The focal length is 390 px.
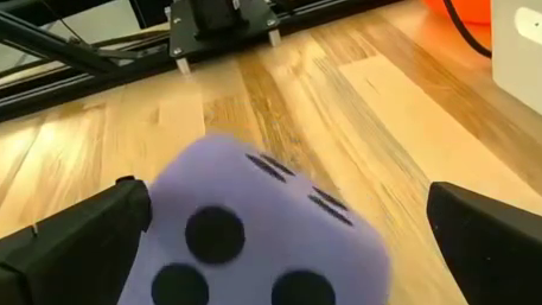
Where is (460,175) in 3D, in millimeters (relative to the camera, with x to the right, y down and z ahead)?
(112, 13, 234)

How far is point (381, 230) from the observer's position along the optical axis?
0.710 ft

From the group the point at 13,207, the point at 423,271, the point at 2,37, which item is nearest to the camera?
the point at 423,271

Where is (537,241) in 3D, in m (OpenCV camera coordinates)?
(0.049, 0.016, 0.074)

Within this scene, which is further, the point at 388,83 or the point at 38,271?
the point at 388,83

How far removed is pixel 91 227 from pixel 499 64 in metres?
0.29

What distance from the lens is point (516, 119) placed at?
0.26 meters

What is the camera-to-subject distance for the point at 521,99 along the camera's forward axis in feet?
0.88

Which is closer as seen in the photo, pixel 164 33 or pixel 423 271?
pixel 423 271

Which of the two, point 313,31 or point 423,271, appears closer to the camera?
point 423,271

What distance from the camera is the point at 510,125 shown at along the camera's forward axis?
256 millimetres

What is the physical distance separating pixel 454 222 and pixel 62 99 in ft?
1.45

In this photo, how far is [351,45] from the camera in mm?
389

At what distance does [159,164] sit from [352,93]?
0.17 meters

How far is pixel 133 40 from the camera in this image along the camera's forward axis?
54.1cm

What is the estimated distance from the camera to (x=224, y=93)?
14.61 inches

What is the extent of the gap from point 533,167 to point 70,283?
0.24m

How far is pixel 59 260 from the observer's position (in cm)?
6.7

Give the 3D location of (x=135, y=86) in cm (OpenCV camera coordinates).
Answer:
(-15.3, -7.5, 42.6)

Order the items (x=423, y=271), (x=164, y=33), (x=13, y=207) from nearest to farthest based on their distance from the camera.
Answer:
(x=423, y=271)
(x=13, y=207)
(x=164, y=33)

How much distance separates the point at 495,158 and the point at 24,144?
0.41 meters

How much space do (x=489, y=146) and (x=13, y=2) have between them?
79.0cm

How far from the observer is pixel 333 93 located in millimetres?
329
